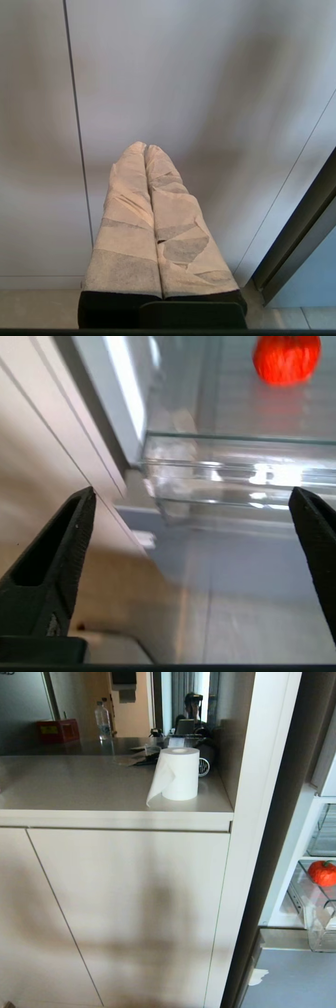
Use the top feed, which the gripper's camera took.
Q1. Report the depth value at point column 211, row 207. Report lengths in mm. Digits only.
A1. 796

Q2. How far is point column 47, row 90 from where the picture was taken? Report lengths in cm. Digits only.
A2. 49.6

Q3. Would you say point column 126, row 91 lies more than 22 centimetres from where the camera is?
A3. yes

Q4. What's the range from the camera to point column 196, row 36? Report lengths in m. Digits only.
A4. 0.481

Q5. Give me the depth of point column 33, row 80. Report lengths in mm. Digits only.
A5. 479

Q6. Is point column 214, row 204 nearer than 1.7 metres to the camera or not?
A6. yes

